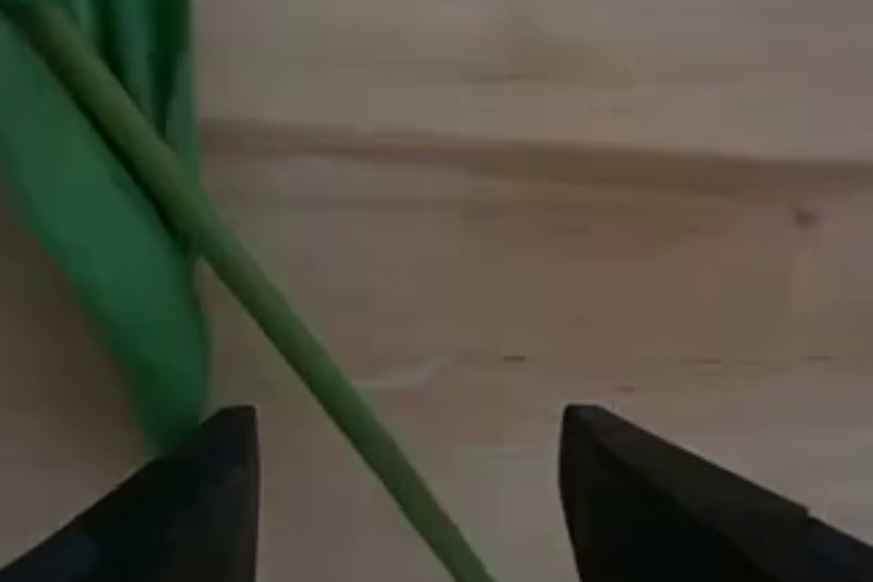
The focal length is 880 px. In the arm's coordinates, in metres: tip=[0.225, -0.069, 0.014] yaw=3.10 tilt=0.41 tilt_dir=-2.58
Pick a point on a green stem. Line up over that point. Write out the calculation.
Green stem: pixel (330, 376)
Going straight down, the gripper lands at: (351, 399)
Offset right in the image ≈ -0.004 m
Offset up in the image ≈ 0.003 m
Image right, in the arm's axes = (cos(yaw), sin(yaw)) = (cos(3.10), sin(3.10)) = (-0.999, 0.042)
Image up, in the arm's axes = (-sin(yaw), cos(yaw)) = (-0.042, -0.999)
Move = offset right × image right + offset up × image up = -0.004 × (-0.999, 0.042) + 0.003 × (-0.042, -0.999) = (0.004, -0.003) m
Target = tip + move = (0.225, -0.069) + (0.004, -0.003) = (0.229, -0.072) m
Distance to move = √(0.004² + (-0.003)²) = 0.005 m
Lined up before moving (within 0.02 m)? 0.005 < 0.02, so yes
